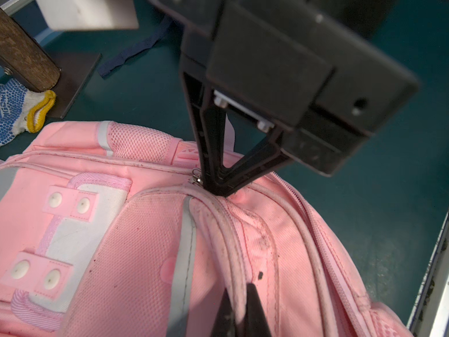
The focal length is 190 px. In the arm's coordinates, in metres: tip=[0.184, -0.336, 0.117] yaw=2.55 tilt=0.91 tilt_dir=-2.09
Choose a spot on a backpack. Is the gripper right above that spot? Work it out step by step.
Backpack: pixel (115, 260)
Going straight down, the gripper lands at: (240, 278)
Error right in the image ≈ -0.095 m
Error up in the image ≈ 0.009 m
Image right, in the arm's axes = (cos(yaw), sin(yaw)) = (cos(2.55), sin(2.55)) = (-0.830, 0.558)
Image up, in the arm's axes = (-sin(yaw), cos(yaw)) = (-0.558, -0.830)
Move = error right · image right + error up · image up = -0.095 · (-0.830, 0.558) + 0.009 · (-0.558, -0.830) = (0.074, -0.060) m
Target = tip + move = (0.184, -0.336) + (0.074, -0.060) = (0.258, -0.396) m
Length of the move = √(0.074² + (-0.060)²) = 0.095 m
Lined up (within 0.02 m)? 0.095 ≥ 0.02, so no
